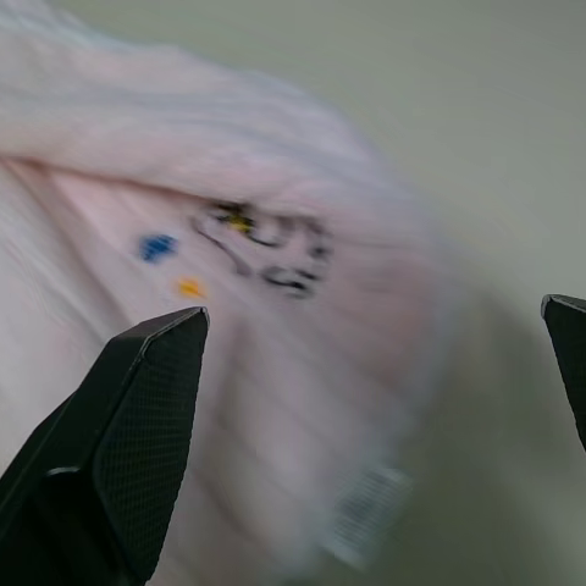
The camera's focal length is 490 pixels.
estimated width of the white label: 1.1 centimeters
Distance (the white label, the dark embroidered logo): 7.9 centimeters
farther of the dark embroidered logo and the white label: the dark embroidered logo
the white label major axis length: 2.2 centimeters
